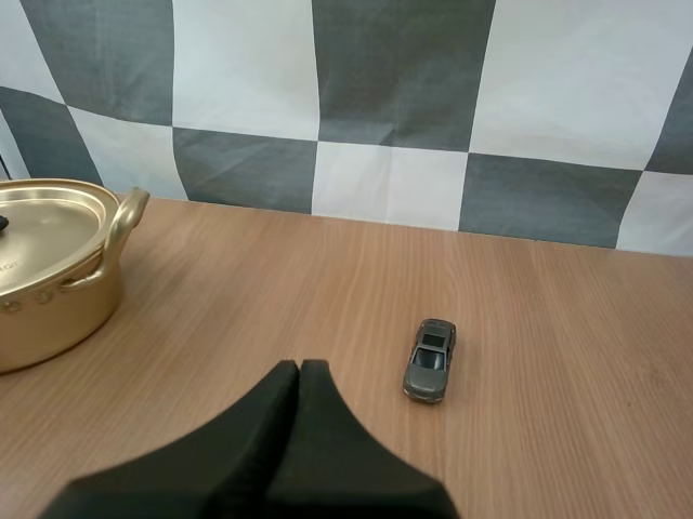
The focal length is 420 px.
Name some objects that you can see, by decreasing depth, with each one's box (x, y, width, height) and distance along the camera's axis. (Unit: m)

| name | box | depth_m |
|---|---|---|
| checkered cloth | [0, 0, 693, 254] | 0.378 |
| gold metal pot | [0, 179, 149, 194] | 0.275 |
| gray toy car | [403, 319, 53, 84] | 0.258 |

